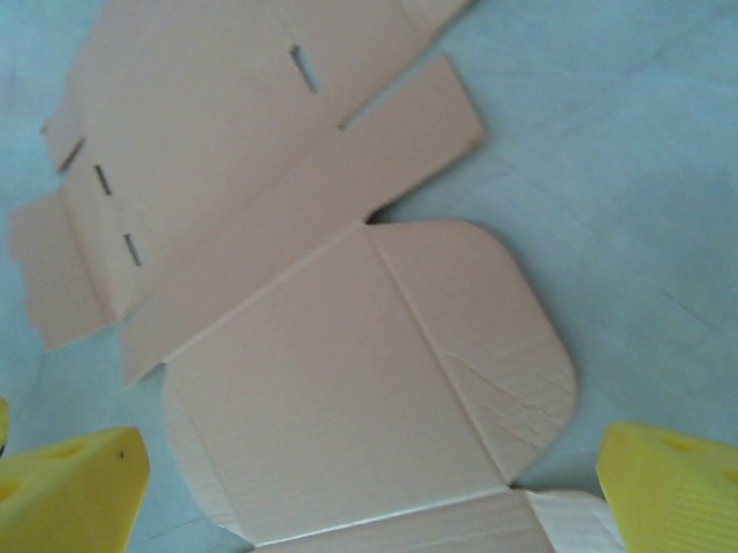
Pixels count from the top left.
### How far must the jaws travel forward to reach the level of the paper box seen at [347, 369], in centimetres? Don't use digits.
Eight centimetres.

